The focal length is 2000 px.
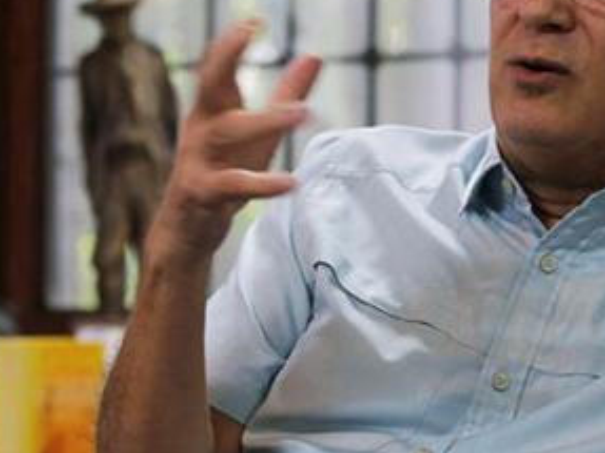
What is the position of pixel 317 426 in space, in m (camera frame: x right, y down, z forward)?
(0.01, 0.18, 1.82)

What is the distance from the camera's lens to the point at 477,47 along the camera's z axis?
3.32 meters

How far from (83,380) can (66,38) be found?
1.17 meters

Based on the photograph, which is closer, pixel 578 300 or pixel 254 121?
pixel 254 121

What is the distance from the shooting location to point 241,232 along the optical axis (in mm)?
3353

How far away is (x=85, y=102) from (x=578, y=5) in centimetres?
175

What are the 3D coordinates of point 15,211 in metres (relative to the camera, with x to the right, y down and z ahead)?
(-0.51, -0.03, 3.61)

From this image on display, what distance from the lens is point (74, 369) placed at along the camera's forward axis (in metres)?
2.61

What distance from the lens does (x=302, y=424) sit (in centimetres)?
183

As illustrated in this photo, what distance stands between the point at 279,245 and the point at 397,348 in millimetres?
166

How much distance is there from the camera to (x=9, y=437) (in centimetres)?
259

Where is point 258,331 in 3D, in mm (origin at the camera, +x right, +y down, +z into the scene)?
(-41, 97, 1841)

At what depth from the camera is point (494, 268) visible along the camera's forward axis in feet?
5.96

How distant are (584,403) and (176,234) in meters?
0.41

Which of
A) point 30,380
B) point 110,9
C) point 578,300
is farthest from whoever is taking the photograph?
point 110,9

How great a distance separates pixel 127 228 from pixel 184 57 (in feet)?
1.11

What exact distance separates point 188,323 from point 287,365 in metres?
0.22

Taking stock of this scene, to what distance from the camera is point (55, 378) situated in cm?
260

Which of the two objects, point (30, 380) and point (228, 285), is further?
point (30, 380)

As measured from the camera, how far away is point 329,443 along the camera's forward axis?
1.80 meters

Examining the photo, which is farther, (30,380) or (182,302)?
(30,380)

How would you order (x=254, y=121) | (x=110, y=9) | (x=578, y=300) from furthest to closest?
(x=110, y=9) → (x=578, y=300) → (x=254, y=121)

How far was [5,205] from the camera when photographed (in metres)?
3.63
